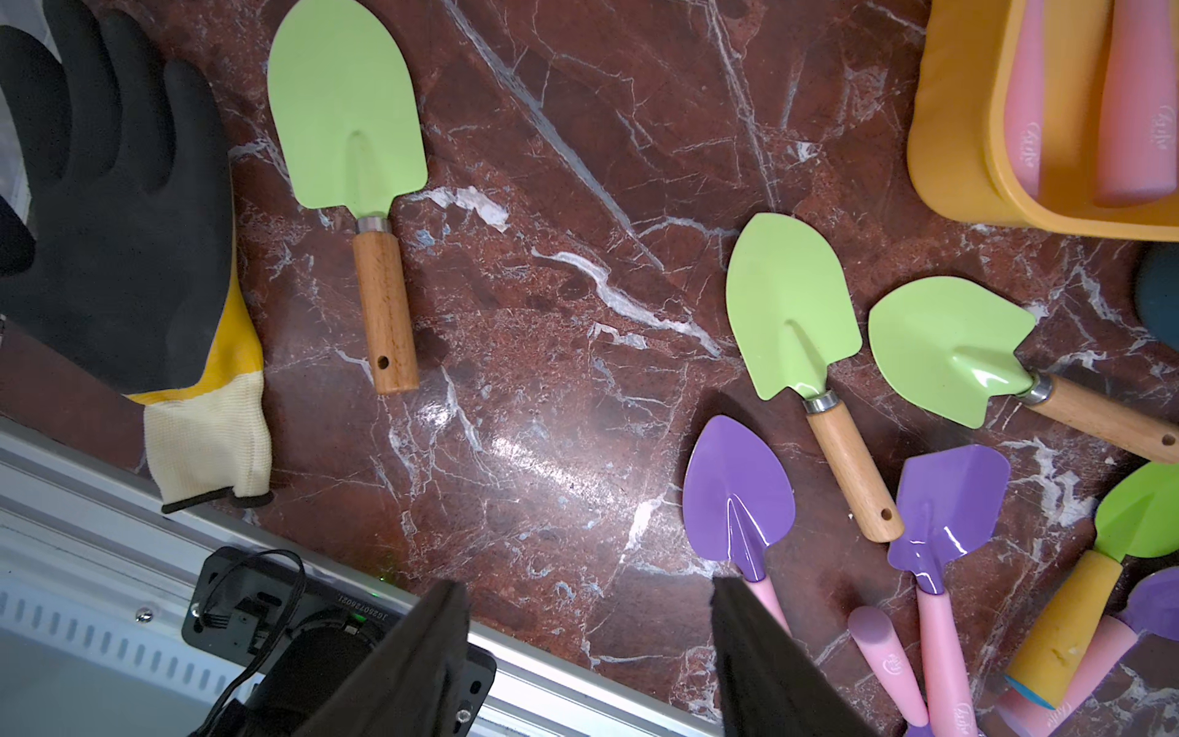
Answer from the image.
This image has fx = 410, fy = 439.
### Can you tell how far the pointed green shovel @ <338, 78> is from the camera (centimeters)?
21.5

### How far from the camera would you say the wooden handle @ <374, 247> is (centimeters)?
21.5

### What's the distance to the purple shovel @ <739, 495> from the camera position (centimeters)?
26.2

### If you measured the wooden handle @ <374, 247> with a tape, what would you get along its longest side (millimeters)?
80

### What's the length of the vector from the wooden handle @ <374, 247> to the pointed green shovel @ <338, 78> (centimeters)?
8.5

